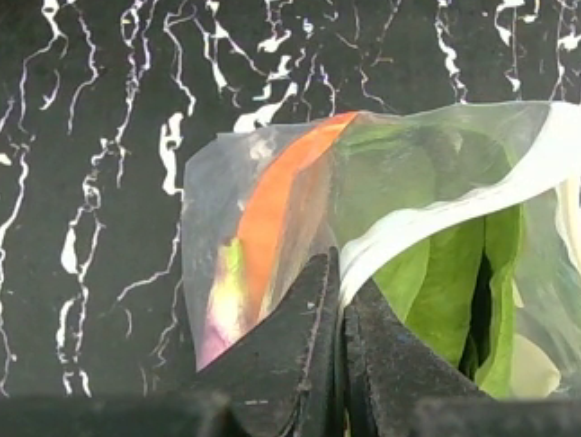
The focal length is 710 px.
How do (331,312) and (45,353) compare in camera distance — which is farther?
(45,353)

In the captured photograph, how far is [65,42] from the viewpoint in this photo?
0.464m

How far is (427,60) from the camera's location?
1.426 ft

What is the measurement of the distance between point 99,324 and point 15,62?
0.182 m

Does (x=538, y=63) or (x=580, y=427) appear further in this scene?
(x=538, y=63)

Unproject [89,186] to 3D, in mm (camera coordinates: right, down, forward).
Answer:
(-121, -20, 437)

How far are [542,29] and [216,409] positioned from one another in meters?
0.445

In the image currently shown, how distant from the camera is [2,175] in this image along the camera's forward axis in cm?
44.5

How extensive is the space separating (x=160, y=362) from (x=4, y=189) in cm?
14.6

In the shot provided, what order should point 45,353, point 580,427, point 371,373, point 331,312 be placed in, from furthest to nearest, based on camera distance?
point 45,353 → point 331,312 → point 371,373 → point 580,427

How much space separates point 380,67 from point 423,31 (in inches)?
1.47

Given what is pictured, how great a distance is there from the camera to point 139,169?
43.6cm

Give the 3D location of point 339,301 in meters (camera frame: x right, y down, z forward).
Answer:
(0.008, 0.014, 0.120)

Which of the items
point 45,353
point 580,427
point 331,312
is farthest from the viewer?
point 45,353

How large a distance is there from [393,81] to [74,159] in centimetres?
20.2

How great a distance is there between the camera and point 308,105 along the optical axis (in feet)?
1.428

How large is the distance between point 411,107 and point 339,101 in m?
0.045

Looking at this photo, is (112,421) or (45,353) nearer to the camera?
(112,421)

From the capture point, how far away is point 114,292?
419 millimetres

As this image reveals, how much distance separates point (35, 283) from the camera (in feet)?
1.397

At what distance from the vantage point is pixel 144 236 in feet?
1.396

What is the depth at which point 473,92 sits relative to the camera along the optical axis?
42.6 centimetres

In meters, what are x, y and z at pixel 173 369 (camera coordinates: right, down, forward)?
(-0.064, 0.084, 0.404)
